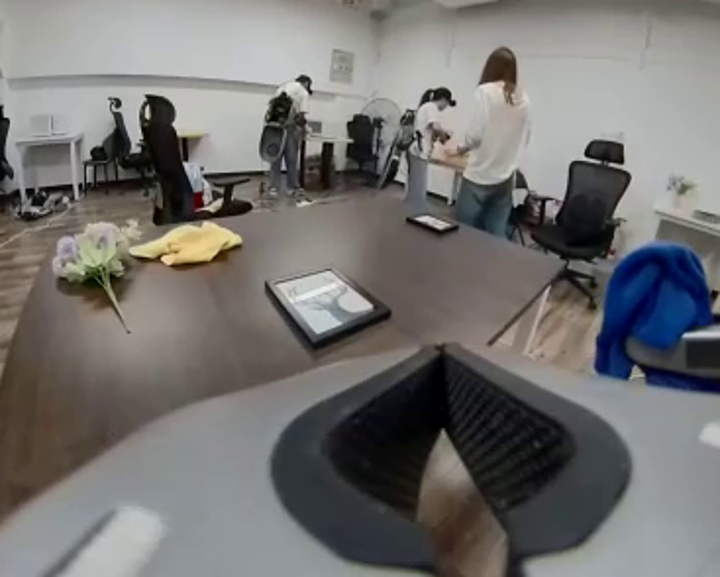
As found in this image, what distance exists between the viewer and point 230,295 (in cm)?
56.1

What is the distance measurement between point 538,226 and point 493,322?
1826 mm

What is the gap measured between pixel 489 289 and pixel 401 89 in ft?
15.216

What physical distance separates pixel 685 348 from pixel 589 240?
6.969 ft

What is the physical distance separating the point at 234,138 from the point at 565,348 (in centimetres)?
470.4

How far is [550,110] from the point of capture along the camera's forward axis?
2350 millimetres

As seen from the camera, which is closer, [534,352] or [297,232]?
[297,232]

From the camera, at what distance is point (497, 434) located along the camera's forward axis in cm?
8.2

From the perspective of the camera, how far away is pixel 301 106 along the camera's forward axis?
3057 mm

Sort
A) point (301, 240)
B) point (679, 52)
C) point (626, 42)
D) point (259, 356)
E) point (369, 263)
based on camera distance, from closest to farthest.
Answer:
point (259, 356)
point (369, 263)
point (301, 240)
point (679, 52)
point (626, 42)

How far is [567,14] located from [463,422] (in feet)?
13.052

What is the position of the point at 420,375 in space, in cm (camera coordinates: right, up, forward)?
(2.0, -3.0, 10.2)

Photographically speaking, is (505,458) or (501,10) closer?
(505,458)

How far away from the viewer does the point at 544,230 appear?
185.6 centimetres

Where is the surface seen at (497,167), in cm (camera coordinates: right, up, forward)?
(78.8, 68.1, 147.6)

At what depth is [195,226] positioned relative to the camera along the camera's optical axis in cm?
72.2

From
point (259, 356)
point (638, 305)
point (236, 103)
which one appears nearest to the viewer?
point (638, 305)

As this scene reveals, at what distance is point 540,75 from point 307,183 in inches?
139.96

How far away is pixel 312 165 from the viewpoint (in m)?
4.359

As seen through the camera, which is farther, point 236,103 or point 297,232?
point 236,103

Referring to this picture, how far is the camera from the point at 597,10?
148.5 cm

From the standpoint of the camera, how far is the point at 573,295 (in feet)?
6.333

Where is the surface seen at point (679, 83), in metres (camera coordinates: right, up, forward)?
(2.853, 1.682, 1.220)
